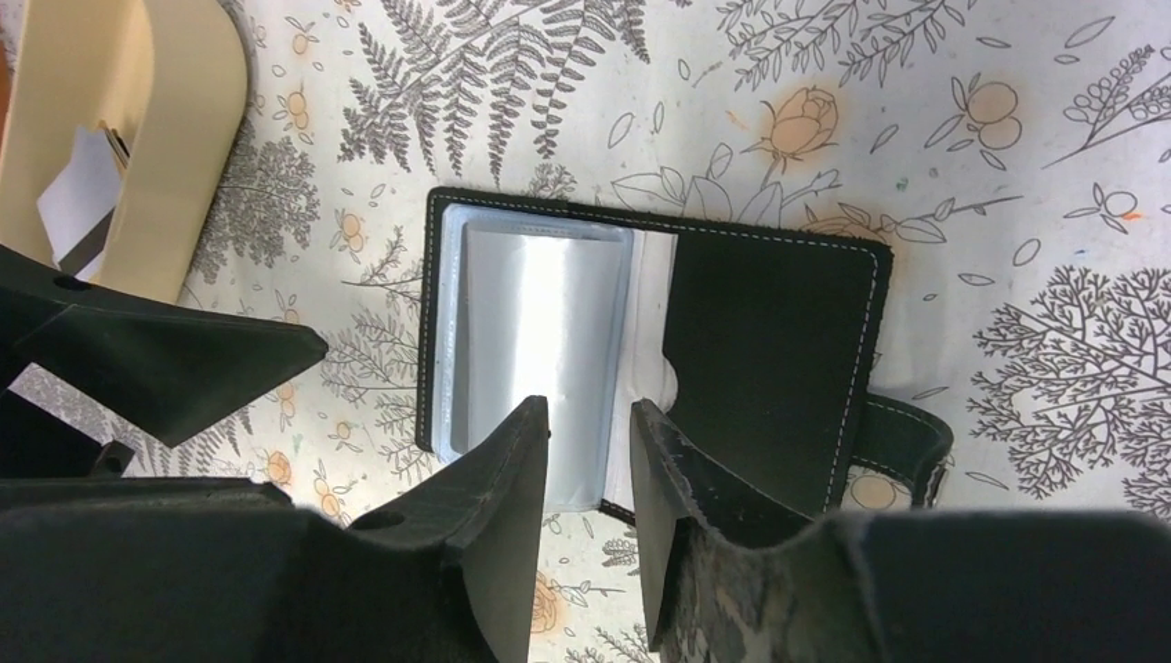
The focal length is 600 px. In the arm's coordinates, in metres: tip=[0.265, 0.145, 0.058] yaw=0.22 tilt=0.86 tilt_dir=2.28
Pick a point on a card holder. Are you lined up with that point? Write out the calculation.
Card holder: at (604, 310)
Spot straight below the gripper: (659, 377)
Gap right in the image ≈ -0.019 m
Gap up in the image ≈ 0.021 m
Image right, in the arm's axes = (cos(yaw), sin(yaw)) = (cos(0.22), sin(0.22)) = (0.976, 0.218)
Image up, in the arm's axes = (-sin(yaw), cos(yaw)) = (-0.218, 0.976)
Move = gap right · image right + gap up · image up = -0.019 · (0.976, 0.218) + 0.021 · (-0.218, 0.976) = (-0.023, 0.016) m
Target = tip + move = (0.265, 0.145) + (-0.023, 0.016) = (0.242, 0.161) m
Length of the move = √((-0.023)² + 0.016²) = 0.028 m
Lined up (within 0.02 m)? 0.028 ≥ 0.02, so no
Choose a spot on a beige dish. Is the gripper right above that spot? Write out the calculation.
Beige dish: at (131, 62)
Spot straight below the gripper: (659, 377)
Gap right in the image ≈ -0.282 m
Gap up in the image ≈ 0.136 m
Image right, in the arm's axes = (cos(yaw), sin(yaw)) = (cos(0.22), sin(0.22)) = (0.976, 0.218)
Image up, in the arm's axes = (-sin(yaw), cos(yaw)) = (-0.218, 0.976)
Move = gap right · image right + gap up · image up = -0.282 · (0.976, 0.218) + 0.136 · (-0.218, 0.976) = (-0.305, 0.071) m
Target = tip + move = (0.265, 0.145) + (-0.305, 0.071) = (-0.040, 0.216) m
Length of the move = √((-0.305)² + 0.071²) = 0.313 m
Lined up (within 0.02 m)? 0.313 ≥ 0.02, so no
